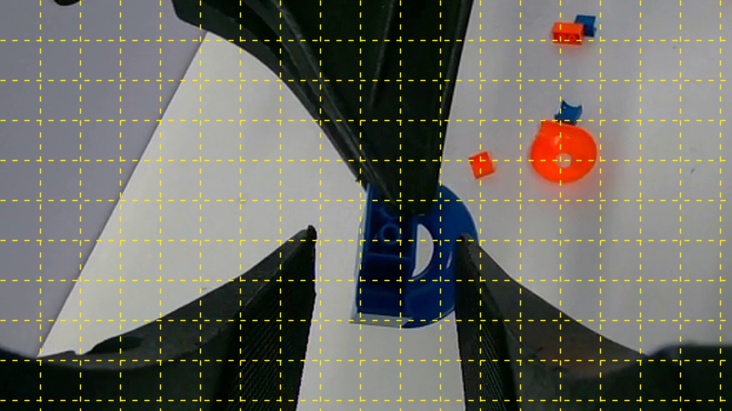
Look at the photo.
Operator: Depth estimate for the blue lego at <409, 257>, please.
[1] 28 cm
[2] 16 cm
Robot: [2] 16 cm
